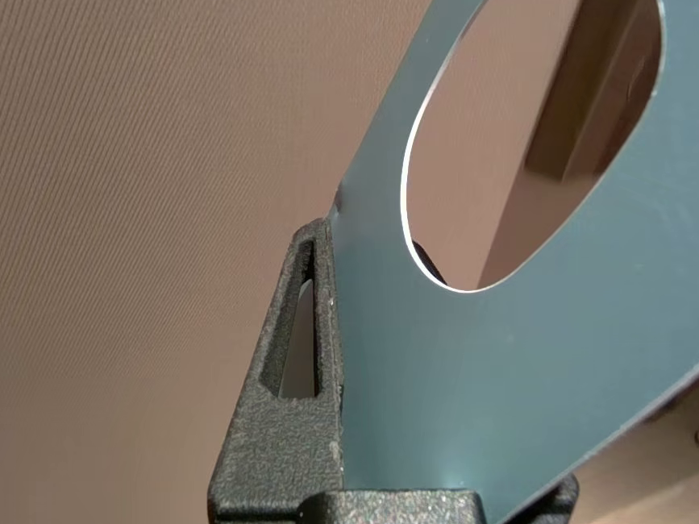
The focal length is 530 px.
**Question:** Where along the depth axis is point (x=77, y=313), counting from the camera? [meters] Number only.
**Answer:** 0.196

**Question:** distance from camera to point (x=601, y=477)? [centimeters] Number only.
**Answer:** 105.3

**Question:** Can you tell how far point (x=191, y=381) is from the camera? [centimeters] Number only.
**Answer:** 25.7

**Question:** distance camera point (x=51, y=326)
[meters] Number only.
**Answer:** 0.194

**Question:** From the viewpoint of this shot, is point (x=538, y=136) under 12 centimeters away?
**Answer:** No.

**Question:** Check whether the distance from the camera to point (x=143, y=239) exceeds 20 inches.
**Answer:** No.

